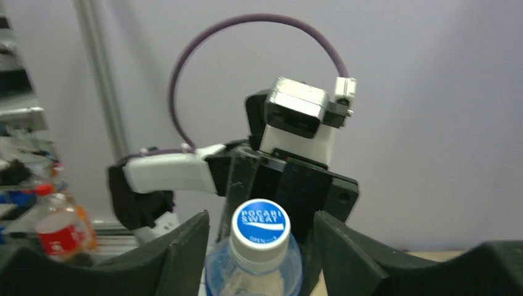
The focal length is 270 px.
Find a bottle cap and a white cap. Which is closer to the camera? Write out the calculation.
Bottle cap: pixel (44, 188), depth ≈ 65.2 cm
White cap: pixel (260, 234), depth ≈ 13.3 cm
Comparison: 13.3 < 65.2
Closer: white cap
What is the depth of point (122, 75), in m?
0.668
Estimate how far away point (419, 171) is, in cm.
75.2
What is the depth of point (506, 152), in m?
0.719
